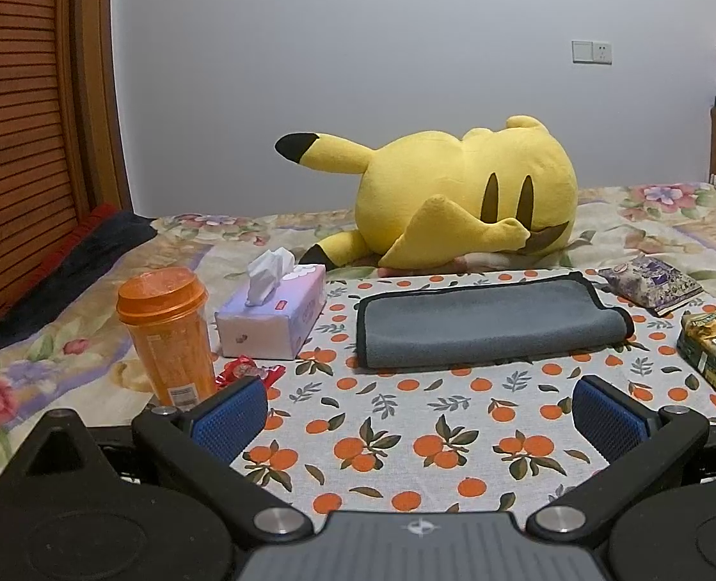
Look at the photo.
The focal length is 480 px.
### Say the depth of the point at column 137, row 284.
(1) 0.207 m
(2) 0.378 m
(2) 0.378 m

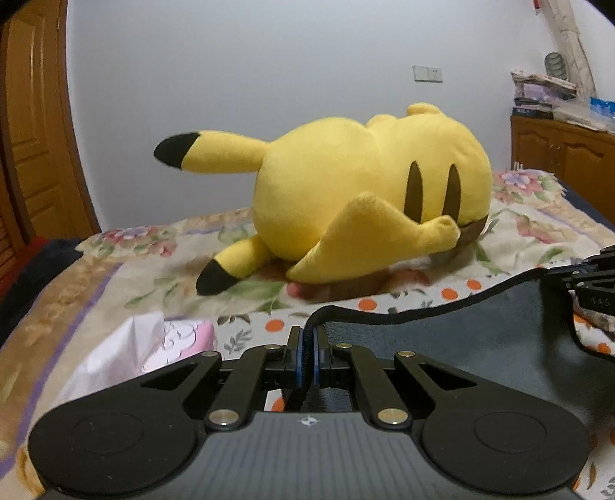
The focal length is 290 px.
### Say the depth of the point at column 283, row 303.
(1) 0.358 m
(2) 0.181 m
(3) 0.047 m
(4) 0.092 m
(1) 0.358 m

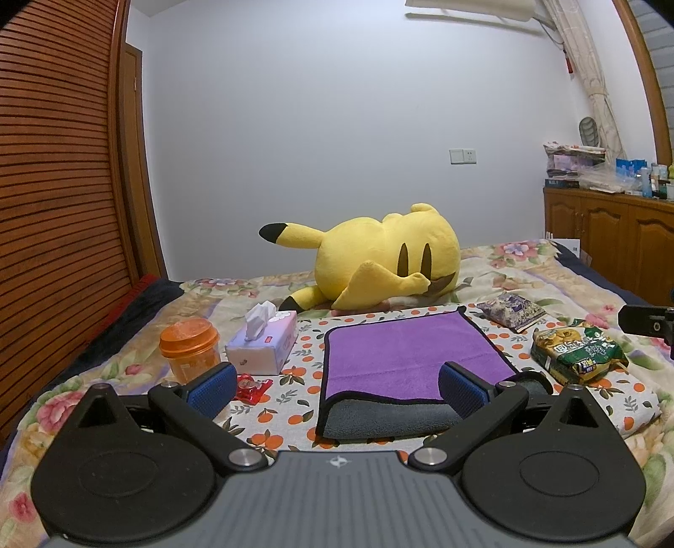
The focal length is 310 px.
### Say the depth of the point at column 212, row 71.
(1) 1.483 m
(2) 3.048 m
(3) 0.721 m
(1) 1.483 m

